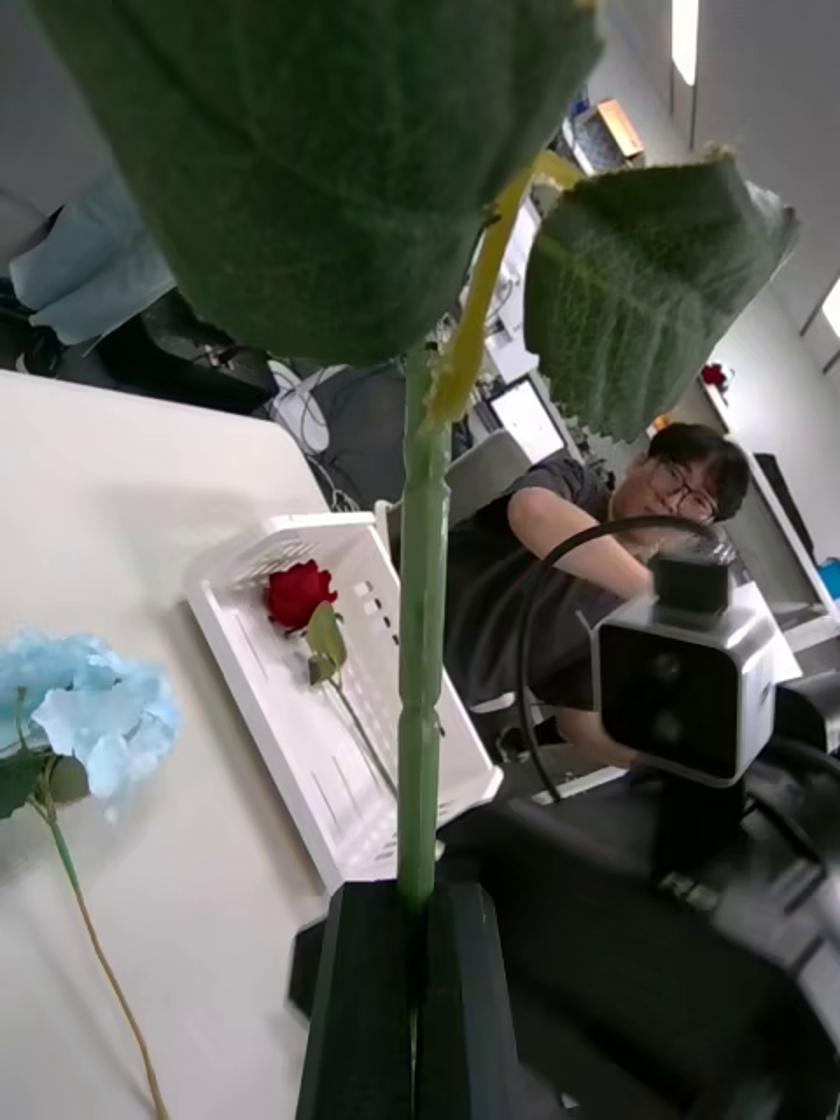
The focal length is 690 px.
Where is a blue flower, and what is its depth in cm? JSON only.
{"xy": [118, 721], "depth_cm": 39.4}
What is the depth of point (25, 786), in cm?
35.6
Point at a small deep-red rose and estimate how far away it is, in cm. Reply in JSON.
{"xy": [296, 597], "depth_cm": 72.2}
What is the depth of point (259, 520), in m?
0.850
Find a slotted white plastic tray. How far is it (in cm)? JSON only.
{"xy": [342, 811], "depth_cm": 70.5}
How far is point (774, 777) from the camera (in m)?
0.237
